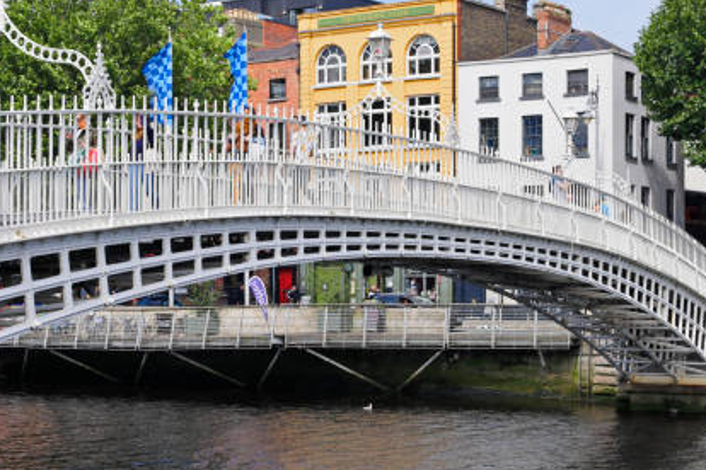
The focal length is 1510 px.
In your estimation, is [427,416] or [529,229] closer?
[529,229]

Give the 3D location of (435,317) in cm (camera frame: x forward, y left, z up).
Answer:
(4537, -247, -247)

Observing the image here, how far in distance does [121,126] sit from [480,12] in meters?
42.6

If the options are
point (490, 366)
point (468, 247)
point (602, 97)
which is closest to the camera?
point (468, 247)

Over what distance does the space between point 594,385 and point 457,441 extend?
30.6 feet

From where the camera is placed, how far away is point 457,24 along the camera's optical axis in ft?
205

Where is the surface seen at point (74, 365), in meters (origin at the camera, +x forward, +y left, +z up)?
(51.55, 9.53, -4.46)

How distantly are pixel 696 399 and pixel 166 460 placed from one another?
52.1 feet

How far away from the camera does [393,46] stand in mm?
64147

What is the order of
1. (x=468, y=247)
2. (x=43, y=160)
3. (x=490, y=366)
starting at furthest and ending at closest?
(x=490, y=366) → (x=468, y=247) → (x=43, y=160)

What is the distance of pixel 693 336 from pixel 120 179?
2189 centimetres

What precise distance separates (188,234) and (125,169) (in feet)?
6.20

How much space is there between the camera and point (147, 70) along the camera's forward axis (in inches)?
1164

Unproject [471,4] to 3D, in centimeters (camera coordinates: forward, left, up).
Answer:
(6333, -496, 967)

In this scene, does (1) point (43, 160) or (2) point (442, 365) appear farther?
(2) point (442, 365)

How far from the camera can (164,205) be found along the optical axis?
2335 cm

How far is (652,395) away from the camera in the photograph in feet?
138

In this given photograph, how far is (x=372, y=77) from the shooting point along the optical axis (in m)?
63.6

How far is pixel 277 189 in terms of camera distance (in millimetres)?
25981

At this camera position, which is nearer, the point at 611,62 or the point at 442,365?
the point at 442,365

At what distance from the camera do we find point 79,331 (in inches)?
1936

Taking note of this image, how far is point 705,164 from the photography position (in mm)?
52222

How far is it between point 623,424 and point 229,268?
56.6 feet
